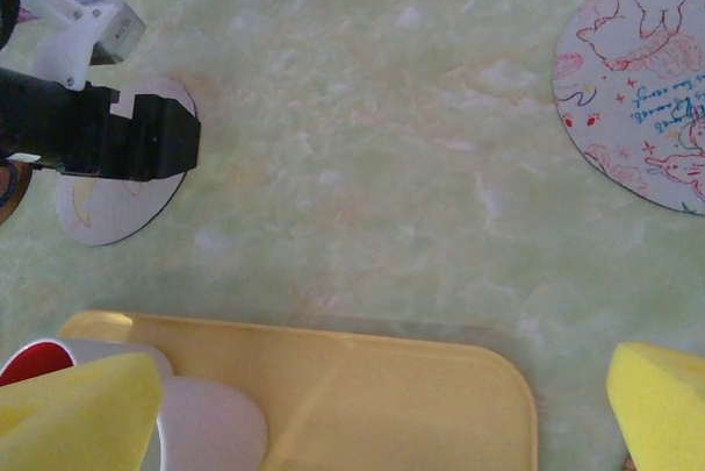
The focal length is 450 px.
<question>Gust hitting the white cup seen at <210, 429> on its outward-facing side: would it move right or left in the photo?</question>
<answer>Right</answer>
<question>Of the two sideways gaps around the white cup, is the gap to the left border the larger one?</question>
<answer>No</answer>
<question>If you ran np.fliplr on the photo, which side would the patterned coaster seen at <648, 75> appear on, left or right?</question>
<answer>Left</answer>
